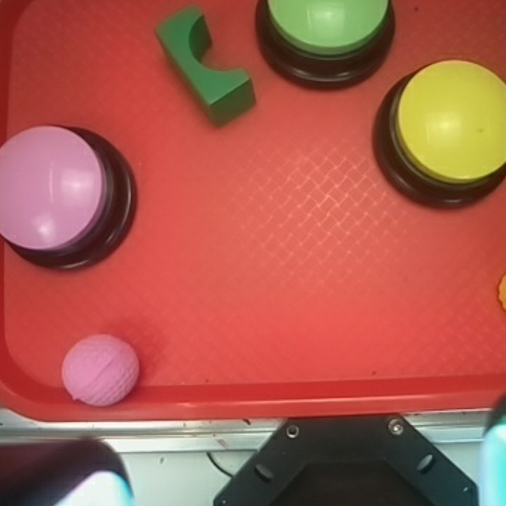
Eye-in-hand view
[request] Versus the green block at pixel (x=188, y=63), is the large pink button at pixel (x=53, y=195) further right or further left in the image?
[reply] left
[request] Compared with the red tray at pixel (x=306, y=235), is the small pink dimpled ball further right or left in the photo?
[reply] left
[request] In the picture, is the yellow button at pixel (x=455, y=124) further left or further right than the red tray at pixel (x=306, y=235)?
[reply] right
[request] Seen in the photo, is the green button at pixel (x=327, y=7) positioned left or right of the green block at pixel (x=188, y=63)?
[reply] right
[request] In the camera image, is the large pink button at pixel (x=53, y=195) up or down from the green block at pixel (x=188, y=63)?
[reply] down
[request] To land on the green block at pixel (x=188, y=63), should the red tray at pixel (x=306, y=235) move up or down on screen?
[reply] up
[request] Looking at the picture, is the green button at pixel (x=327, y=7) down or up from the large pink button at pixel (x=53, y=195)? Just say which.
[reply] up
